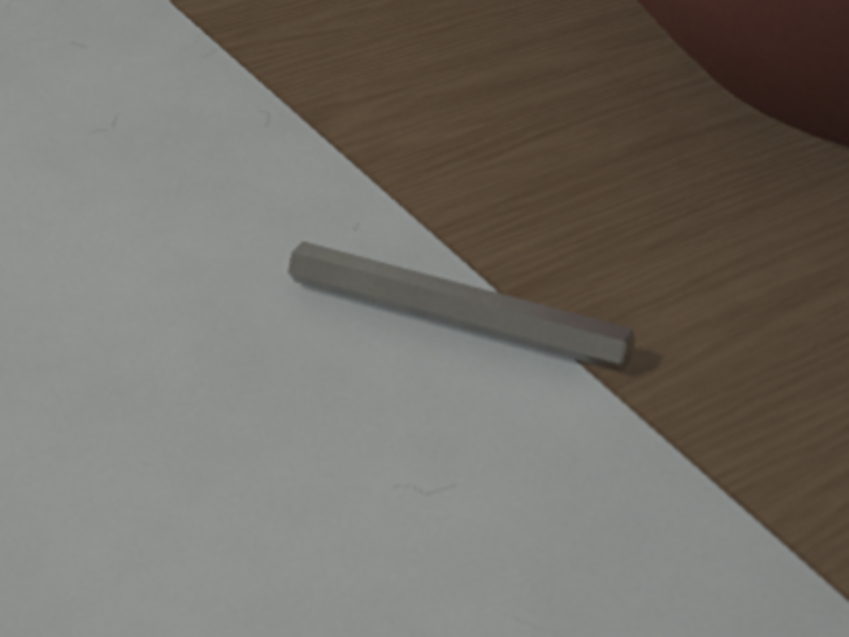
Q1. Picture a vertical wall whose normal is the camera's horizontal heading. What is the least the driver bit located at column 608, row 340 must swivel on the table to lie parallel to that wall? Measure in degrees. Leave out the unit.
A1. 26

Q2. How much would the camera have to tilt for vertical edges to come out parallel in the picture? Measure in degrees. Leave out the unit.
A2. 37

